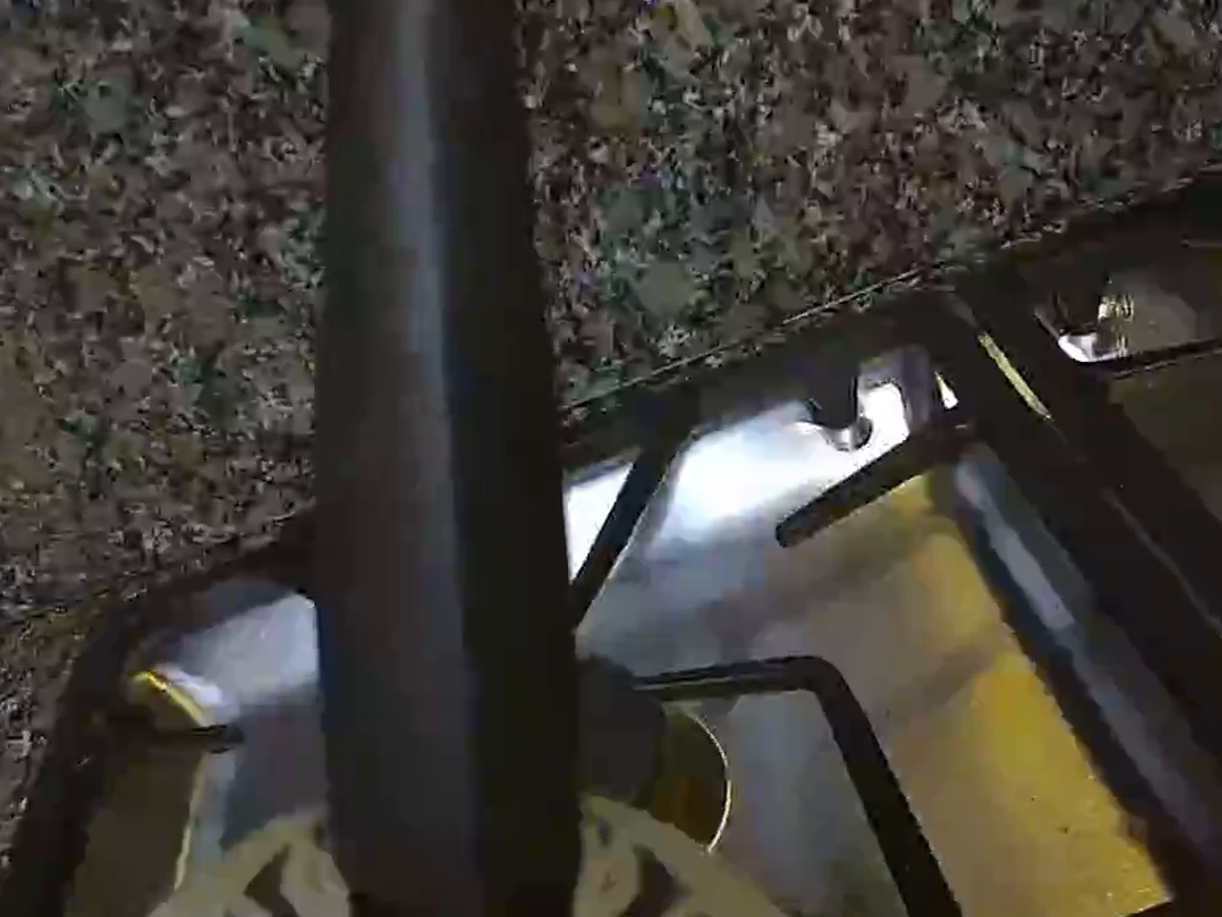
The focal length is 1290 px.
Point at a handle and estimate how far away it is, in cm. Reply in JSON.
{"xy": [441, 508], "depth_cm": 10.1}
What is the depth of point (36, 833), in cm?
37.6
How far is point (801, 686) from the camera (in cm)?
29.7
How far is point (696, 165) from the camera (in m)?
0.450
